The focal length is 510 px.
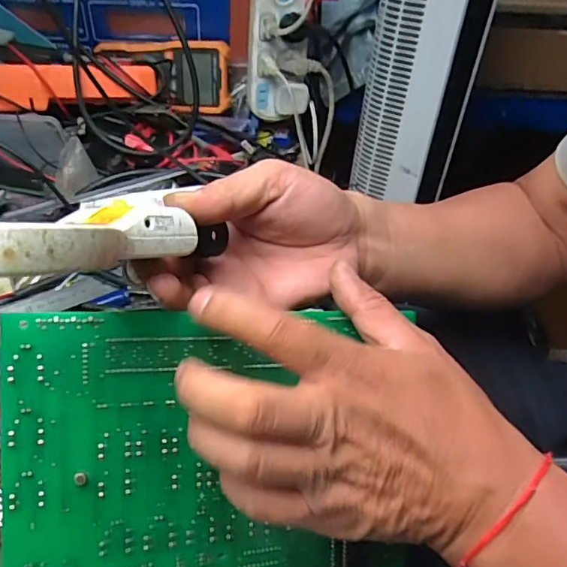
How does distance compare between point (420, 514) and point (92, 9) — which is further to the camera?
point (92, 9)

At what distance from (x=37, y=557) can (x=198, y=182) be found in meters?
0.417

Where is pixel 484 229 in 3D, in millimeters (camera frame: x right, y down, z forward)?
(146, -39, 386)

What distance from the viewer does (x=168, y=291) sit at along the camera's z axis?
241mm

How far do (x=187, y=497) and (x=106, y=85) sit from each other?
0.467 metres

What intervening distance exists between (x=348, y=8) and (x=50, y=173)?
20.01 inches

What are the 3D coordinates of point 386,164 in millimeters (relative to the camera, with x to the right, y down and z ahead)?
(151, -175, 778)

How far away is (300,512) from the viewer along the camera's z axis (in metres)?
0.216

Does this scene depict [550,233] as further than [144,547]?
Yes

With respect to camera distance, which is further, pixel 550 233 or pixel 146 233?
pixel 550 233

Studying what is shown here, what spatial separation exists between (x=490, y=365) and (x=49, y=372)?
376mm

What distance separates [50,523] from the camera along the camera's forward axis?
232 millimetres

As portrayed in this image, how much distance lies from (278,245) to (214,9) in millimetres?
519

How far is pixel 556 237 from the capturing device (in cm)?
40.4

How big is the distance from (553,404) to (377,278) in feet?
0.778

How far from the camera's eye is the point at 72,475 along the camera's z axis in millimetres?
235

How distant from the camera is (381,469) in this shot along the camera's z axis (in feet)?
0.702

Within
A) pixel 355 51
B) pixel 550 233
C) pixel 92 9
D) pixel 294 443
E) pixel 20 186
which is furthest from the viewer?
pixel 355 51

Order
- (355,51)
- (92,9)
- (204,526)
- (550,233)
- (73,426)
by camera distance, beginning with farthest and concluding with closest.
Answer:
1. (355,51)
2. (92,9)
3. (550,233)
4. (204,526)
5. (73,426)

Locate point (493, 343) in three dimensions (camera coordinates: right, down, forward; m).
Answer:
(0.192, 0.056, 0.481)

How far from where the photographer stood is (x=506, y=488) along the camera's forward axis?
0.699ft

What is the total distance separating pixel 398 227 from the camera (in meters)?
0.337

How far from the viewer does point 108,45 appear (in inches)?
25.55
